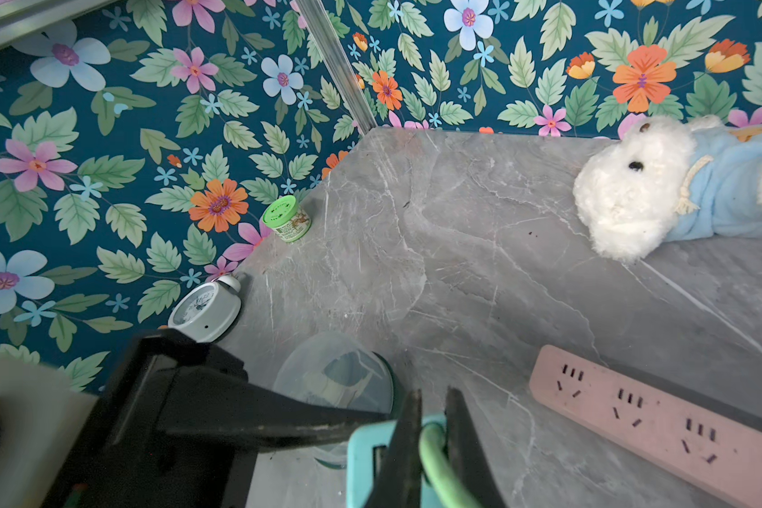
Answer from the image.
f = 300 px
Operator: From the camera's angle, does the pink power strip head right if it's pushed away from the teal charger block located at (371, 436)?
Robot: yes
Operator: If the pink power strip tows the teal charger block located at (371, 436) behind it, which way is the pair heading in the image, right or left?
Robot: right
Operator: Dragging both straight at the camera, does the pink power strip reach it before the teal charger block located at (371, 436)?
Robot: no
